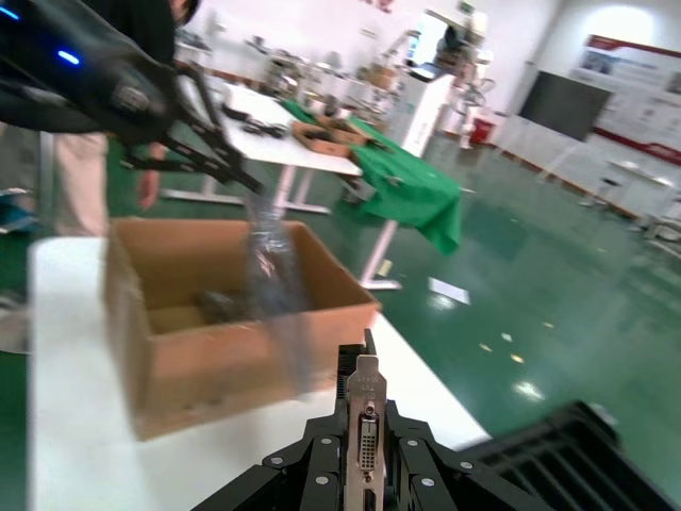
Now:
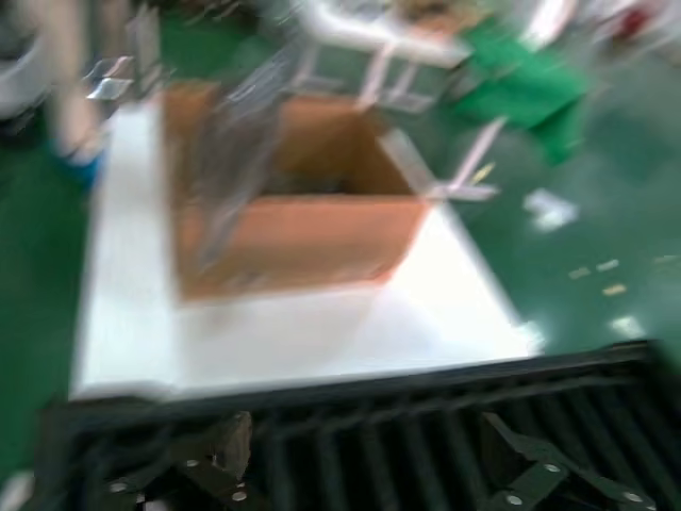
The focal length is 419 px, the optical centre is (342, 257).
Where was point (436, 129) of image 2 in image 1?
[336, 233]
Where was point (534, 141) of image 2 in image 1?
[424, 237]
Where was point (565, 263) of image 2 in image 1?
[470, 342]
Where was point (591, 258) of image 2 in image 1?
[489, 333]
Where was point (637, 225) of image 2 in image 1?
[518, 300]
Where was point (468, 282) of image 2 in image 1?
[413, 371]
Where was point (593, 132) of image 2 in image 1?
[465, 225]
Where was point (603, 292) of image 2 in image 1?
[511, 362]
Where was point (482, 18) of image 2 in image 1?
[365, 141]
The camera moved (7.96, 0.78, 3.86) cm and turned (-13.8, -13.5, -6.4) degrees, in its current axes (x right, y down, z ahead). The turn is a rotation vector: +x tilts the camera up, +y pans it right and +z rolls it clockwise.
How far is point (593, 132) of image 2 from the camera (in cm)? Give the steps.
In image 1: (465, 225)
Lens distortion: small
Without the rotation = (465, 225) rotated by (13.8, 13.5, 6.4) degrees = (602, 132)
Parallax in x = 602 - 593 = 9 px, too small to triangulate
Depth by eye ≈ 368.5 cm
